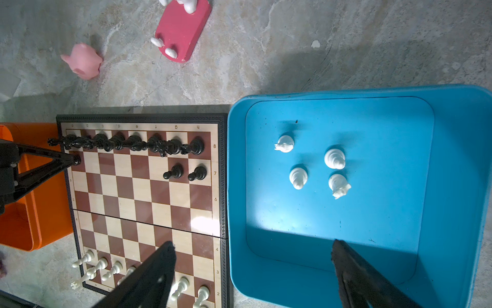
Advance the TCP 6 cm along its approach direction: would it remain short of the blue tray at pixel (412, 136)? yes
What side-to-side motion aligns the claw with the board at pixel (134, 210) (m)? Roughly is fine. left 0.17 m
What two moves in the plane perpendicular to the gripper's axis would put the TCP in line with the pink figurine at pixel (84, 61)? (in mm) left 223 mm and up 84 mm
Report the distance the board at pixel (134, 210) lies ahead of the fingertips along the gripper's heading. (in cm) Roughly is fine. 13 cm
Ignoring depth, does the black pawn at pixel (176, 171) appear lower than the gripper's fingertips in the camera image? no
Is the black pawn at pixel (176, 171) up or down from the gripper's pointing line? down
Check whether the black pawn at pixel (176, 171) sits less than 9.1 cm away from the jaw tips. no
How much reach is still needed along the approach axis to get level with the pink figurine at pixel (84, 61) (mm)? 199 mm
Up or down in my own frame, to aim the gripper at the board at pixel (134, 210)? down
